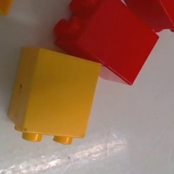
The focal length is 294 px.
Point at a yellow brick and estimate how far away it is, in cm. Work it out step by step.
Location: (54, 94)
Edge pixels: (43, 135), (62, 53)
Span in the image = sqrt((62 - 43)**2 + (135 - 53)**2) = 84 px
True span ~ 3.8 cm
Distance = focal length * true span / span in the image = 294 * 3.8 / 84 = 13.3 cm
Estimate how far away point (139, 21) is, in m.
0.151
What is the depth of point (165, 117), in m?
0.213
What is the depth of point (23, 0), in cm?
14.9
